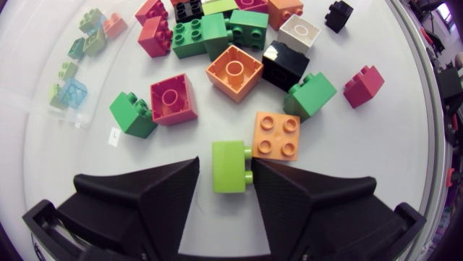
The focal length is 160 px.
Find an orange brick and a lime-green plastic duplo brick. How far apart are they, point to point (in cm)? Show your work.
Orange brick: pixel (275, 143), depth ≈ 10.4 cm
Lime-green plastic duplo brick: pixel (232, 177), depth ≈ 9.1 cm
Gap in the image plane ≈ 3.4 cm
Depth gap = 10.4 - 9.1 = 1.3 cm
Total distance = √(gap in the image plane² + depth gap²) = √(3.4² + 1.3²) = 3.6 cm
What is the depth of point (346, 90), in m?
0.120
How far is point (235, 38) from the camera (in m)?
0.133
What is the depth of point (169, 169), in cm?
7.2
